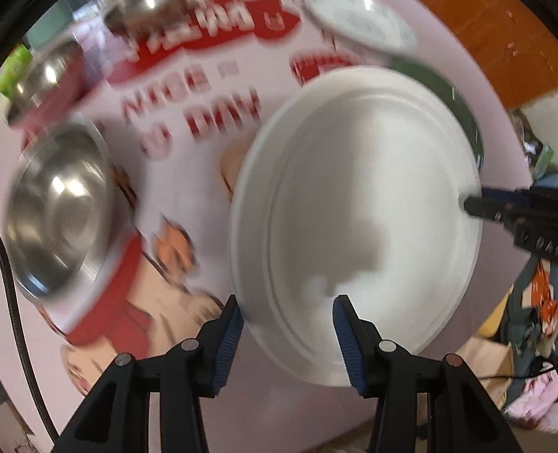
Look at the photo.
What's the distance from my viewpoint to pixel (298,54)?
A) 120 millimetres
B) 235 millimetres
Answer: B) 235 millimetres
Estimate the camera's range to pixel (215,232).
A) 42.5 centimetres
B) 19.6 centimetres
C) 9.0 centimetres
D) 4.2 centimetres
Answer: B) 19.6 centimetres
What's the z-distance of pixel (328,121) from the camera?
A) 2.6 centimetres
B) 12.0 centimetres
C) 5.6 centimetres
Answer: B) 12.0 centimetres
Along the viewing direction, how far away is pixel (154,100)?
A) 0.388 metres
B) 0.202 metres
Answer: B) 0.202 metres
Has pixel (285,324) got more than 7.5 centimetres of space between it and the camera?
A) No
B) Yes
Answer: B) Yes
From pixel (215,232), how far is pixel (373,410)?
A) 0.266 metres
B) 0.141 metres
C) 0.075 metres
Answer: A) 0.266 metres
